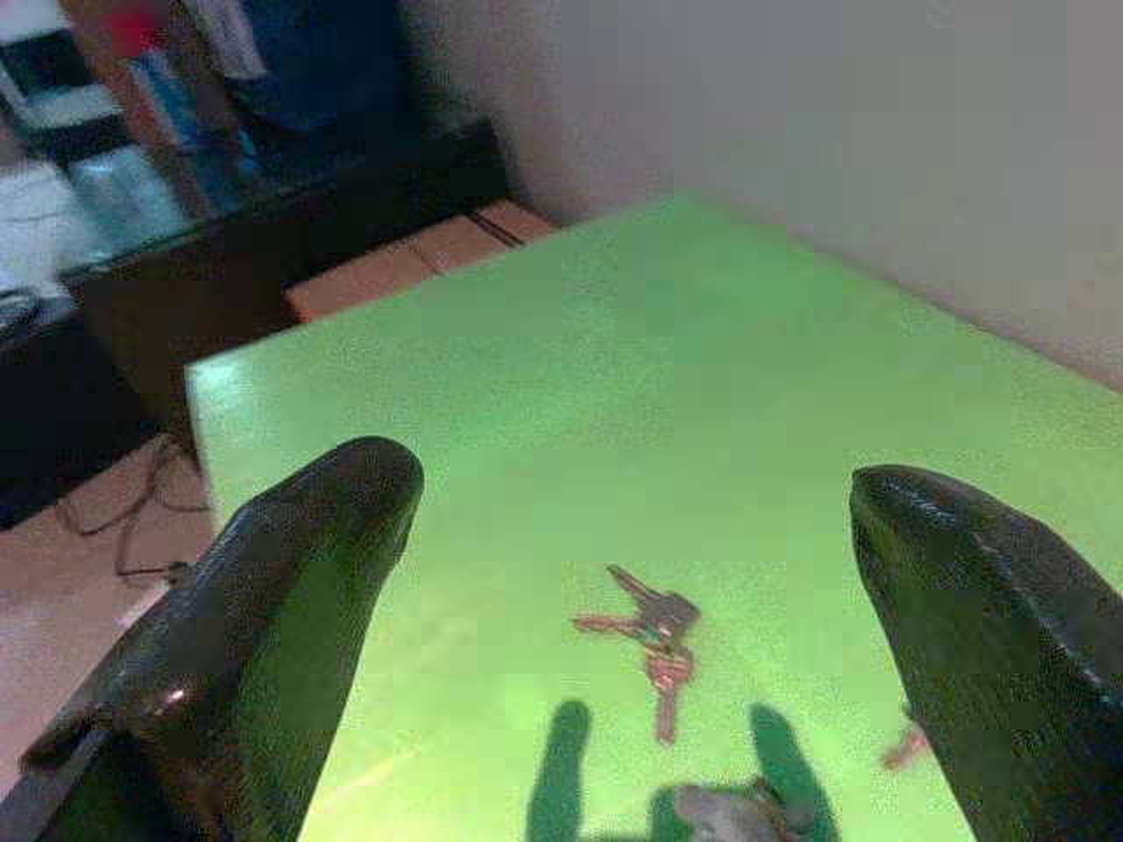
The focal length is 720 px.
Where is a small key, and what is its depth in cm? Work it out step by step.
Position in the image: (669, 670)
Edges: (670, 656), (670, 744)
Apparent span = 744 - 656 = 88 px
Actual span ≈ 3.6 cm
Distance = focal length * actual span / apparent span = 720 * 3.6 / 88 = 29.5 cm
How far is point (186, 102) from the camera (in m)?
1.004
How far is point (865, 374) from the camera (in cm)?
42.7
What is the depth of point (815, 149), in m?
0.495
